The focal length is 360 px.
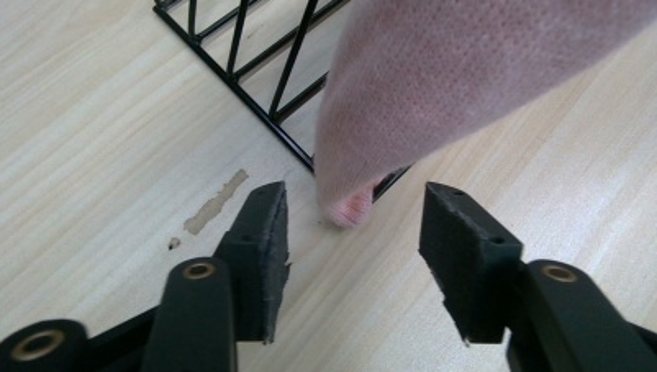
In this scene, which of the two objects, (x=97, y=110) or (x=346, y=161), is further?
(x=97, y=110)

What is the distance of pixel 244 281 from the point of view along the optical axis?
0.07 m

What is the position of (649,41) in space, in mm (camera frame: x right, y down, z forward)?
(188, -84, 210)

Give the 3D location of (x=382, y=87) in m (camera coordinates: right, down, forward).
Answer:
(0.012, -0.022, 0.078)

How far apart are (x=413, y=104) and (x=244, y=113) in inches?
4.97

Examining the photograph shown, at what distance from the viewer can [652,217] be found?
0.590 feet

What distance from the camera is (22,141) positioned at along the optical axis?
176 millimetres

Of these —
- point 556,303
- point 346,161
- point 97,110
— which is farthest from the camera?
point 97,110

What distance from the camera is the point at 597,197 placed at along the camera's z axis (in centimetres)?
18.1

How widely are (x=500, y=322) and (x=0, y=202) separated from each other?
0.21m

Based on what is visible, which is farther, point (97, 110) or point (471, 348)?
point (97, 110)

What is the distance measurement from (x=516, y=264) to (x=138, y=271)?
15.5 cm

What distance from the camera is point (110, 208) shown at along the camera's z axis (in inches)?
6.62

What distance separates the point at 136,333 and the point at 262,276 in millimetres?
25

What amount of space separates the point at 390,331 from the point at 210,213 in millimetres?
100

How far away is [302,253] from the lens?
0.17 metres

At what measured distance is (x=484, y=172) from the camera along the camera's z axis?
0.597ft

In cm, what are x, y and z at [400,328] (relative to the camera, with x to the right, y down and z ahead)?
(3.2, 6.4, 16.0)

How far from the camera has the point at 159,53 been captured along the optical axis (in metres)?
0.19

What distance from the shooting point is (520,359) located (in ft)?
0.22

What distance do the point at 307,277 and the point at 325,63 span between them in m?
0.12

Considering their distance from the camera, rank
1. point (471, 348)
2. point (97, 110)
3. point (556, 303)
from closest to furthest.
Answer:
point (556, 303)
point (471, 348)
point (97, 110)
